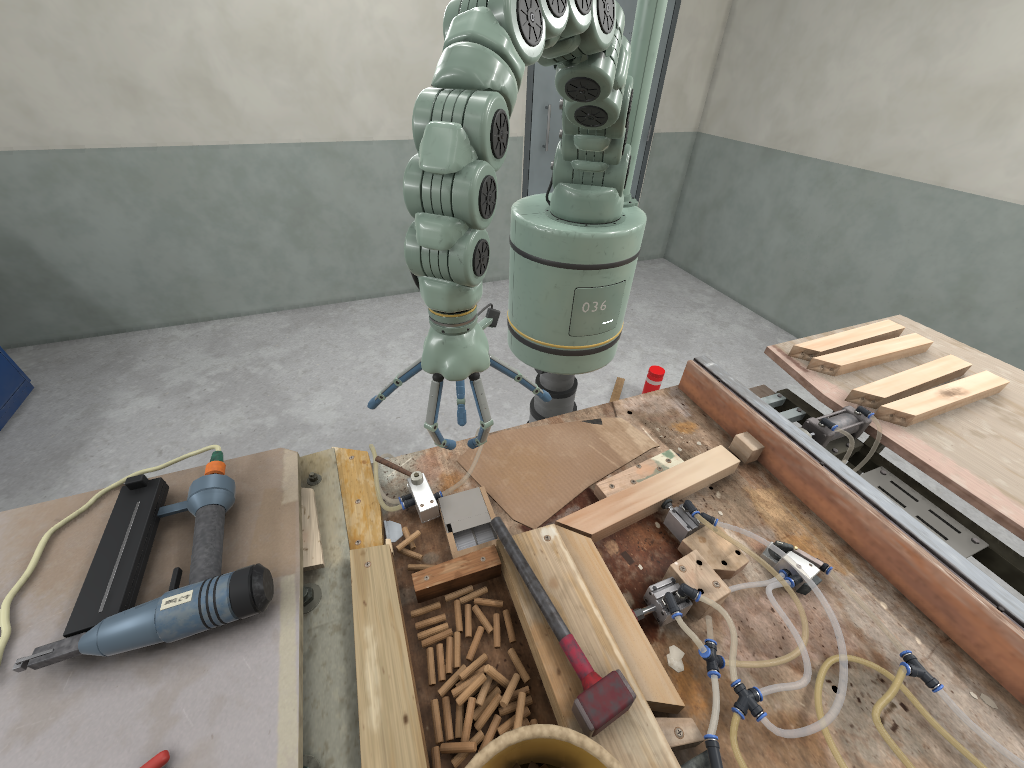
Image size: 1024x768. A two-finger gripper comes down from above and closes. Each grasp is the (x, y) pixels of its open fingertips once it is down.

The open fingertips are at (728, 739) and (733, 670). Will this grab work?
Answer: Yes

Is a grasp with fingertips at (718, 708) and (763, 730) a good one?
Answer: Yes

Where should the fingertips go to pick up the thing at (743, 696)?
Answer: [[738, 739], [739, 673]]

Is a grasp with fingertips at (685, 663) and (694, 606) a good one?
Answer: No

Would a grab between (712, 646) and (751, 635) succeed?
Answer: No

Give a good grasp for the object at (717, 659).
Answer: [[691, 670], [725, 651]]

